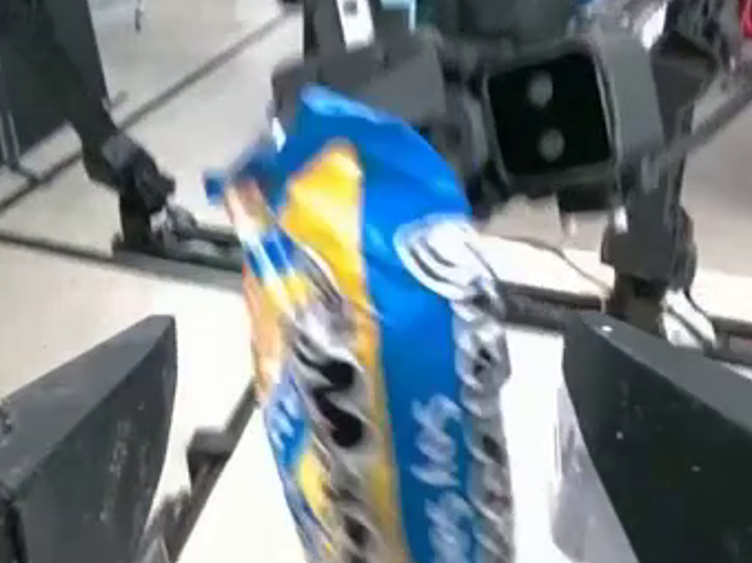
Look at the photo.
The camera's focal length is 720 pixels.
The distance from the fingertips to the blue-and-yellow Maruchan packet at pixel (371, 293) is 14 mm.
